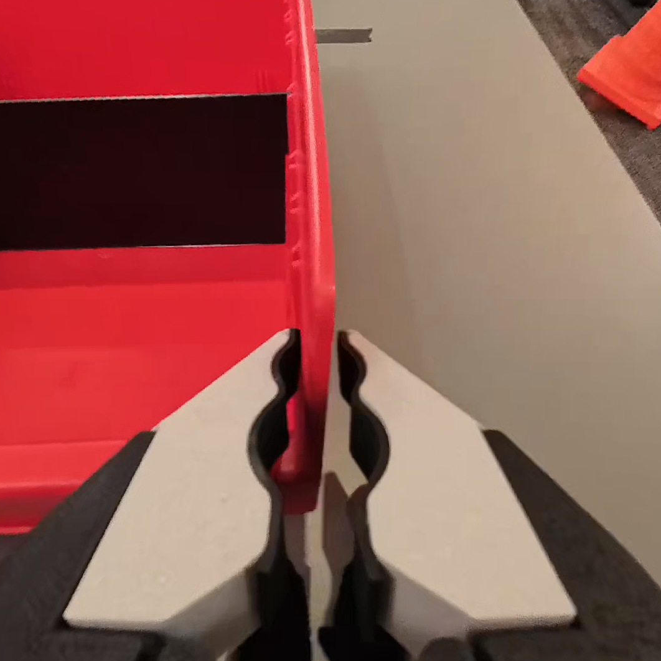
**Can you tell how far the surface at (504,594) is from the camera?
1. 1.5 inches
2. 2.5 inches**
2.

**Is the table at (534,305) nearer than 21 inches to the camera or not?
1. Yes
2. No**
1.

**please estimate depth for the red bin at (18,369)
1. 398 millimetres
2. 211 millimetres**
2.

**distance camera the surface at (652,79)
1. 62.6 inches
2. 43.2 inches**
1.

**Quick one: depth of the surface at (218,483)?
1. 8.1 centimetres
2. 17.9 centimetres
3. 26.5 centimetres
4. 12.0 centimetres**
1.

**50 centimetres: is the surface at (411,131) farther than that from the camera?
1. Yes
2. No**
2.

